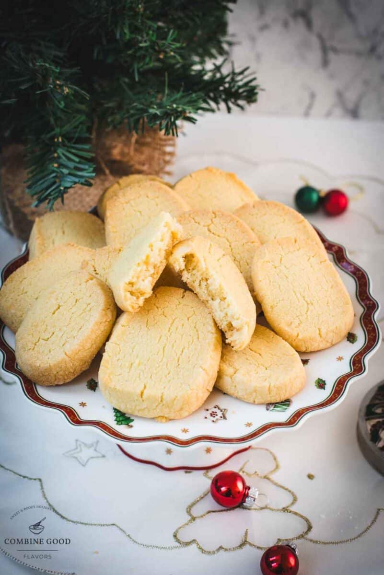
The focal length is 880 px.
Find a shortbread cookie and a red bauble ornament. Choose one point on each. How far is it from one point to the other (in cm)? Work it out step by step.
Shortbread cookie: at (162, 356), depth ≈ 43.0 cm
Red bauble ornament: at (228, 488), depth ≈ 43.4 cm
Offset across the image ≈ 7.3 cm
Depth offset = 43.4 - 43.0 = 0.4 cm
Straight-line distance = √(offset across the image² + depth offset²) = √(7.3² + 0.4²) = 7.3 cm
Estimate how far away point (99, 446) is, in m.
0.469
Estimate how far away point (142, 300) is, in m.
0.434
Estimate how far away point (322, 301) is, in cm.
46.2
